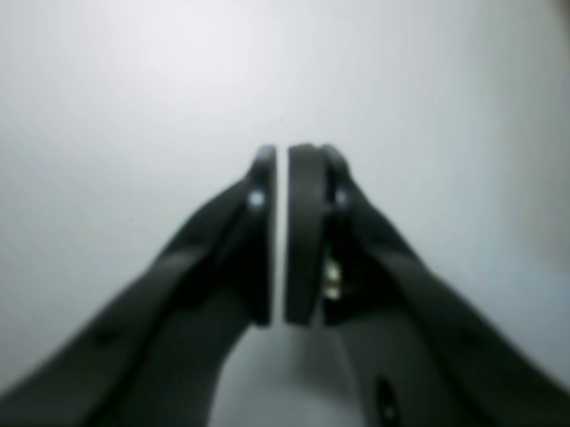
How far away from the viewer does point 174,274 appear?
3.00 inches

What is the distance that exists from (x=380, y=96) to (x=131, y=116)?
0.310 ft

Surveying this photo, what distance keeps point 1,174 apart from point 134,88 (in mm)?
59

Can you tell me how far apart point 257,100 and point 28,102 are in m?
0.085

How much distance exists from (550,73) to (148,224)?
167 mm

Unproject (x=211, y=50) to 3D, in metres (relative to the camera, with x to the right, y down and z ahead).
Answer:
(-0.028, -0.062, 0.161)

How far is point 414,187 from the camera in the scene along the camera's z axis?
6.48 inches

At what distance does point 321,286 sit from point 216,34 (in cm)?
10.9

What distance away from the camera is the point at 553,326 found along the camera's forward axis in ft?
0.552

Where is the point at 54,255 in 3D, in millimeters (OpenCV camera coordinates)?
(-86, 16, 161)

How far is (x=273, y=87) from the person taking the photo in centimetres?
16.2

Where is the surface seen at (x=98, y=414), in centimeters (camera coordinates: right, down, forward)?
(-2.2, 2.3, 5.0)

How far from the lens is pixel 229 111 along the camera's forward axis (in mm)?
162

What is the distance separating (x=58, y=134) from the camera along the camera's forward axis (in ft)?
0.523

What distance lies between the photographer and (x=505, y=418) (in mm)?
50

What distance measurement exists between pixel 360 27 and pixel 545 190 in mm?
96

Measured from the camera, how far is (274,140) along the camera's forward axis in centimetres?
16.3

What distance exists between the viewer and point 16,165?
15.9cm
